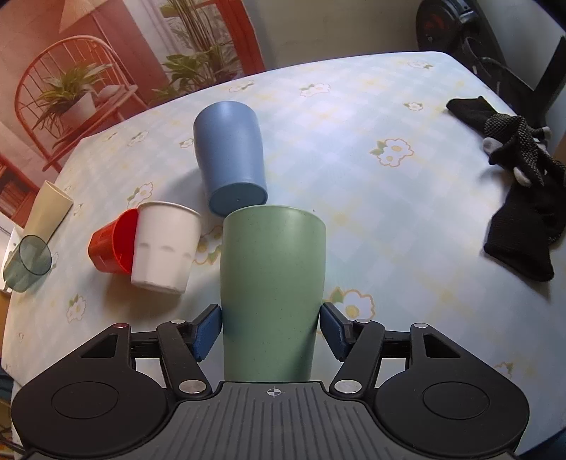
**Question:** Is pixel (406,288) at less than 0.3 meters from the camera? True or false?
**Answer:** True.

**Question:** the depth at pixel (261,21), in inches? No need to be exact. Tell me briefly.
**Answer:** The distance between the lens and pixel (261,21) is 37 inches.

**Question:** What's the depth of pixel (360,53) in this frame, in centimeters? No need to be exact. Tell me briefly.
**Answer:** Relative to the camera, pixel (360,53) sits at a depth of 107 centimeters.

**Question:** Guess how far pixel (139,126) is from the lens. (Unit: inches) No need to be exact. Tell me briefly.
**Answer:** The distance between the lens and pixel (139,126) is 17 inches.

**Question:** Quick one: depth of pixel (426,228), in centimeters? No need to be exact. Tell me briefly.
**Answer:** Measured from the camera, pixel (426,228) is 20 centimeters away.

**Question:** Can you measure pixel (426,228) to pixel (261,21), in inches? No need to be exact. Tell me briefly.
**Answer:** Going straight from pixel (426,228) to pixel (261,21) covers 52 inches.

